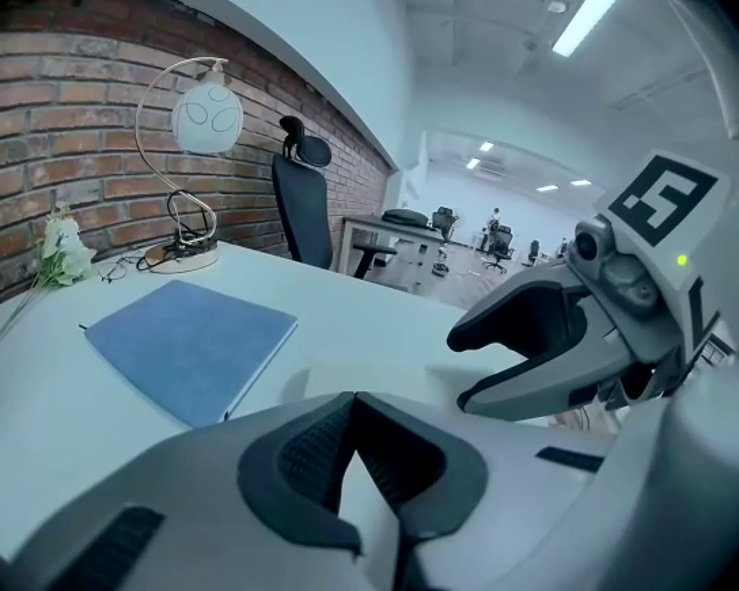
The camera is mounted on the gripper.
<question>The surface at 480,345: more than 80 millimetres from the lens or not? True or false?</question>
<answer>true</answer>
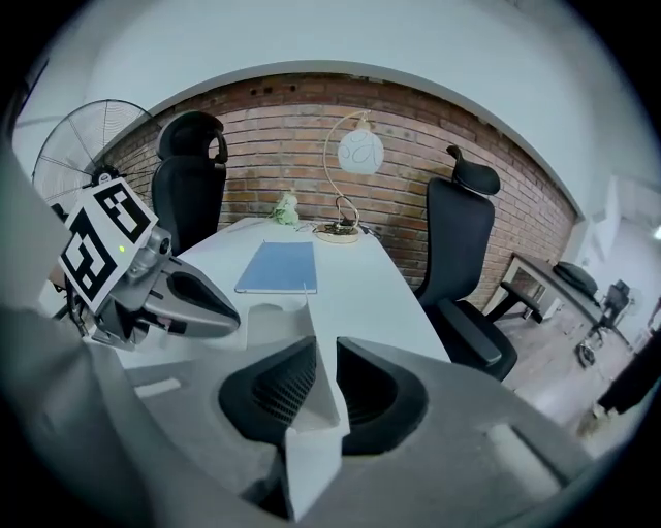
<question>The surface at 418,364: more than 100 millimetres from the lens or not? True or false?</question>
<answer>false</answer>
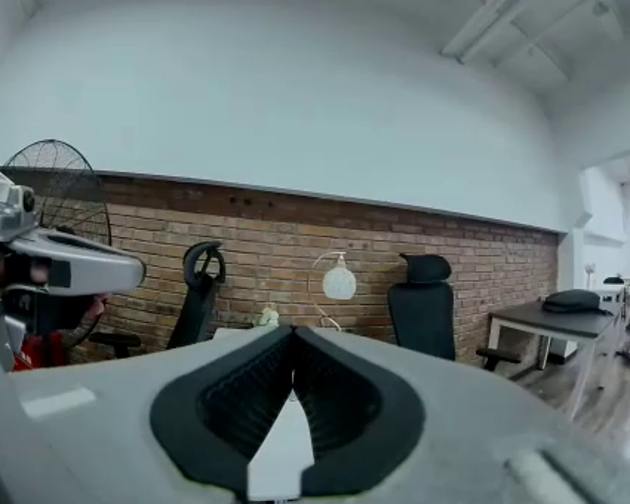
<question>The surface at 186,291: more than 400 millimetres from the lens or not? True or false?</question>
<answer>true</answer>
